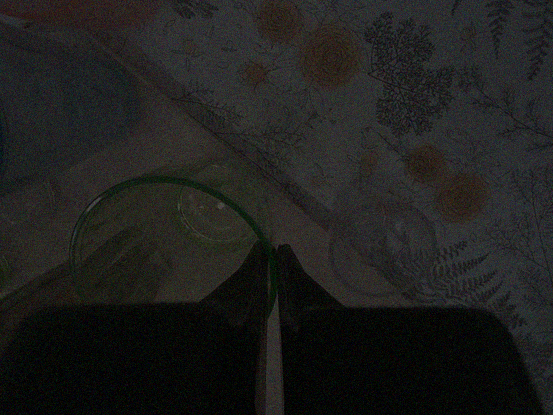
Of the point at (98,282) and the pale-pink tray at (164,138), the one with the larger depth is the pale-pink tray at (164,138).
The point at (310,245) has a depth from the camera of 27.6 cm.
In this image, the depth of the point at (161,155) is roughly 25.7 cm.
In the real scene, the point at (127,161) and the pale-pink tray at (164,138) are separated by 3.5 cm, point to point.
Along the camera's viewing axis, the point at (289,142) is 25.3 cm out.
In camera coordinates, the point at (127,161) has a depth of 25.9 cm.
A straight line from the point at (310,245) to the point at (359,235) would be 3.9 cm long.
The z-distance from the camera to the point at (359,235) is 27.2 cm.
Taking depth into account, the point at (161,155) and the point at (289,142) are 9.7 cm apart.
